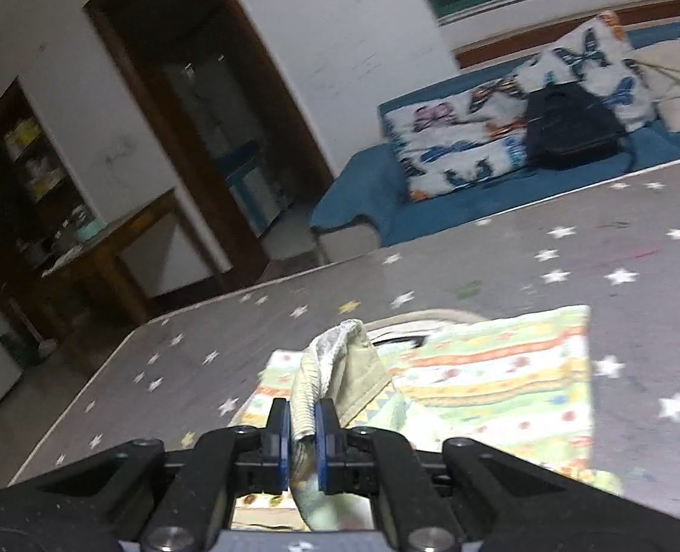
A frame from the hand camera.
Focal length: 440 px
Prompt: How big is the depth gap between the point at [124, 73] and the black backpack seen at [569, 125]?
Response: 2.7 ft

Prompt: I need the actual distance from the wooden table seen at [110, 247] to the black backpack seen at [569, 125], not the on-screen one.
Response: 6.8 ft

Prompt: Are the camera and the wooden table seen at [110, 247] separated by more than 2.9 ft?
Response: yes

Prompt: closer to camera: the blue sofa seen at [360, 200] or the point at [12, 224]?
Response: the blue sofa seen at [360, 200]

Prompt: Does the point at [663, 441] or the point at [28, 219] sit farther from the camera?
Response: the point at [28, 219]

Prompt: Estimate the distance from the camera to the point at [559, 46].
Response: 4.8 ft

